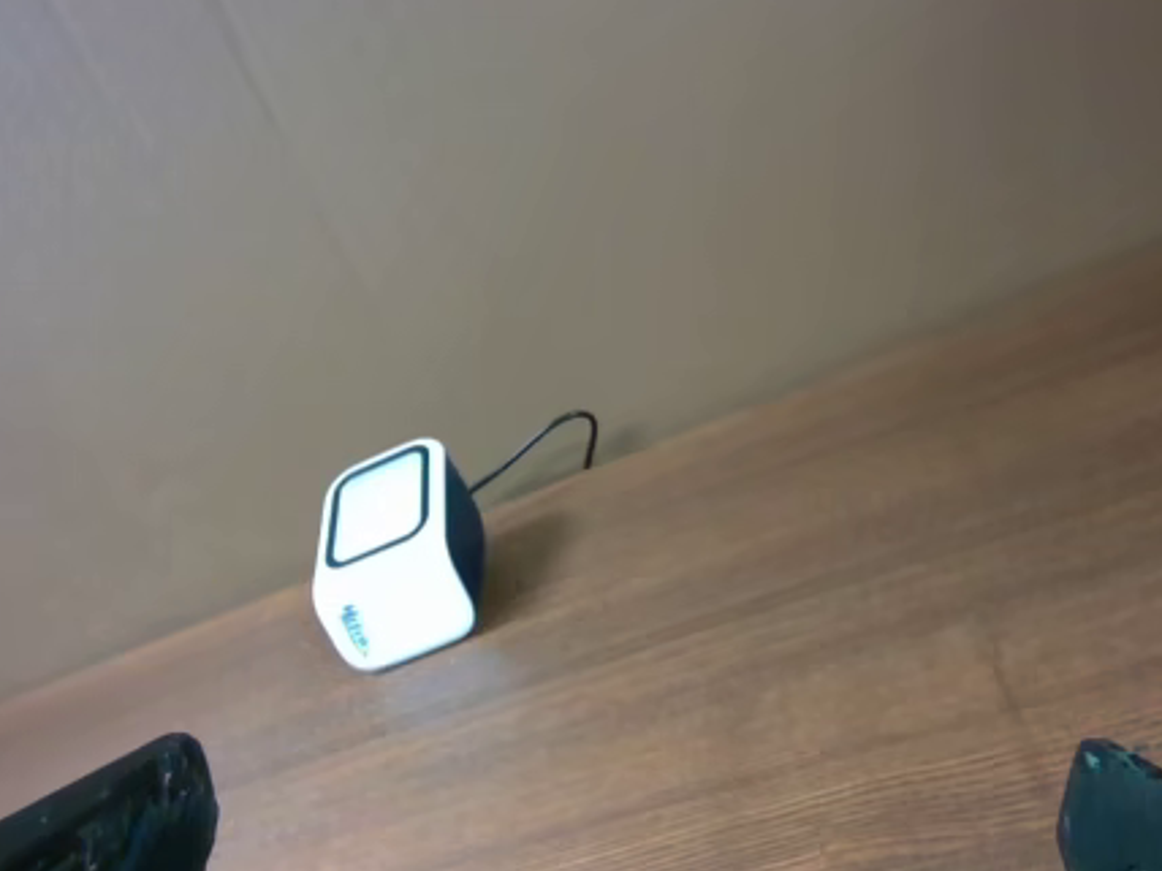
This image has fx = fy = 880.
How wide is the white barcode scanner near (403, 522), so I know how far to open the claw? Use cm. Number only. 10.9
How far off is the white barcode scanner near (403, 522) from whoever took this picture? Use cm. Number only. 52.1
